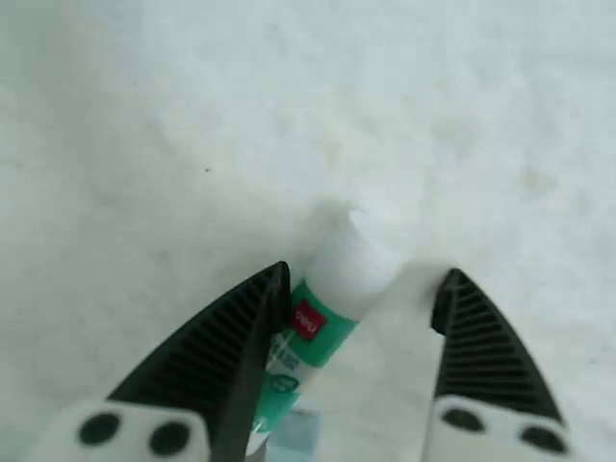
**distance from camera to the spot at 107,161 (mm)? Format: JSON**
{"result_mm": 149}

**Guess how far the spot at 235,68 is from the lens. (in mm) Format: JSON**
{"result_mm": 135}

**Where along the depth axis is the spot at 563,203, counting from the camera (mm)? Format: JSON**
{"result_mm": 131}

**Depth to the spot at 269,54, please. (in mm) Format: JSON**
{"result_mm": 133}

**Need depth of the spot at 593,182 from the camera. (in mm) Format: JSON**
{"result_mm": 128}

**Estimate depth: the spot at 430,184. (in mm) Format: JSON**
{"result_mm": 134}

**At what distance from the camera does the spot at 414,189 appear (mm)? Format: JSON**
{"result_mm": 135}

